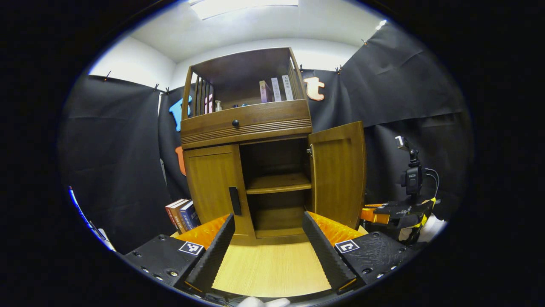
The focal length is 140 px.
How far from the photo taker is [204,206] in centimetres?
51.8

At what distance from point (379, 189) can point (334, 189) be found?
799mm

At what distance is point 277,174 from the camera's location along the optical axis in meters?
0.798

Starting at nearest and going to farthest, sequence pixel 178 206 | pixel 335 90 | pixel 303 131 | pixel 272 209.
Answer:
pixel 303 131 → pixel 178 206 → pixel 272 209 → pixel 335 90

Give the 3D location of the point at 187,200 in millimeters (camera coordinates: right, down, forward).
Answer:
(-492, 304, 657)

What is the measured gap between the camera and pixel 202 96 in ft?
2.227

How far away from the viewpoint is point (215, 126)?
491 mm

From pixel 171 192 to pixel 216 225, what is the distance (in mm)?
1229

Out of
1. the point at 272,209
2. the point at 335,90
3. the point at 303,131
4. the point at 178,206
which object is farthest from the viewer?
the point at 335,90

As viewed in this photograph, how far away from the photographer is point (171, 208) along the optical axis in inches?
20.01

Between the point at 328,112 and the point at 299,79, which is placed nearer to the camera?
the point at 299,79

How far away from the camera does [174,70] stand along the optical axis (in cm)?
121.2

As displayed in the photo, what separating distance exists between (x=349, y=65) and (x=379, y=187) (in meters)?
1.176

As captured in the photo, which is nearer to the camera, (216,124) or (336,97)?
(216,124)

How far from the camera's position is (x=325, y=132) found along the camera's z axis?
1.199ft

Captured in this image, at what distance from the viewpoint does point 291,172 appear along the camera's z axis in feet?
2.647

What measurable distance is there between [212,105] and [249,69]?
0.365 m

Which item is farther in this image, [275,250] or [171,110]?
[171,110]

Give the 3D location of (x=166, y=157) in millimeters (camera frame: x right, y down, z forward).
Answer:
(-901, 29, 930)

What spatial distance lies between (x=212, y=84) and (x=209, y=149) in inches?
23.87

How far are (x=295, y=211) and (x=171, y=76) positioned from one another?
227.4cm

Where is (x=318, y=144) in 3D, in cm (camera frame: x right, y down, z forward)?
(15.6, -3.7, 42.0)

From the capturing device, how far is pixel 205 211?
52.1cm
